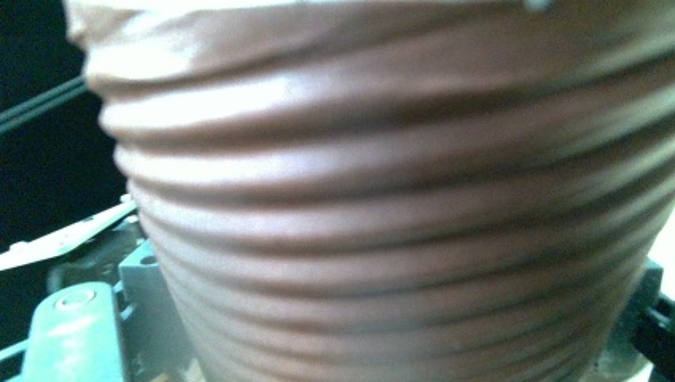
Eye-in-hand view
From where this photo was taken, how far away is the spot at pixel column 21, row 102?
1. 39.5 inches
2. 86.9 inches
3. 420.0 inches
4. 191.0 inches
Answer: 1.
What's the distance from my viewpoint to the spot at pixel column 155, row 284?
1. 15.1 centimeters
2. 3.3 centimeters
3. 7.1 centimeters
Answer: 3.
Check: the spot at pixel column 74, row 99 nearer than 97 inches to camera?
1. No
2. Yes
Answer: 2.
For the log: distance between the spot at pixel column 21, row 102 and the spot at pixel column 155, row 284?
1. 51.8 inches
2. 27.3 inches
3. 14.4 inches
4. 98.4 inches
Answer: 1.
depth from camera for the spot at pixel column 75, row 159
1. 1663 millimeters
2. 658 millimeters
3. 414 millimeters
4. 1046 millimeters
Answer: 4.
